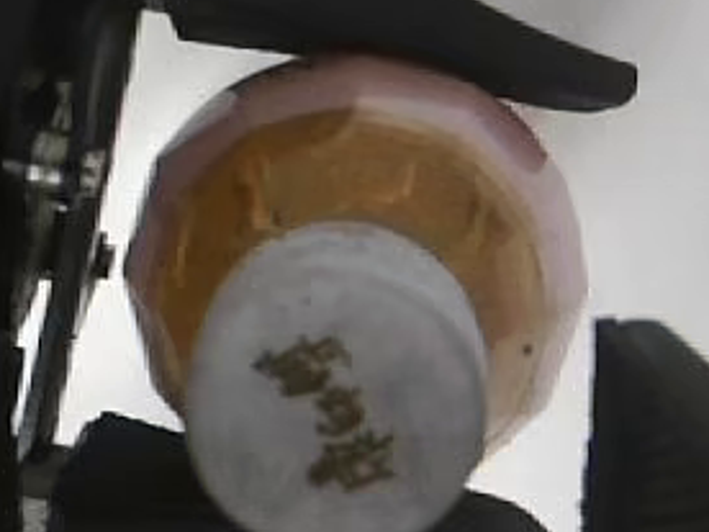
Q: Which lies at a shorter distance from the camera: the cap located at 337,389 or the point at 538,502?
A: That's the cap located at 337,389.
Q: Between the point at 522,492 and the point at 37,528, what's closest to the camera?
A: I'd say the point at 37,528.
Q: Please tell me the depth of the point at 175,289 as seen from the camera. Measure in mm.
A: 158 millimeters or so.
Q: How far away from the viewer does the point at 491,129 sit (mm)?
A: 164 millimeters, roughly.
Q: Measure the straight-line distance from the point at 6,517 to the cap located at 337,389. Measure in mm.
A: Somewhere around 33 millimeters.
Q: From where this photo was taken, how far away is the point at 283,299 (mm)?
A: Maybe 112 millimeters.
Q: How far is the point at 175,289 to the point at 283,299 (mm)?
A: About 49 millimeters apart.
Q: Estimate depth: the point at 6,517. Measure in mm.
A: The depth is 118 millimeters.
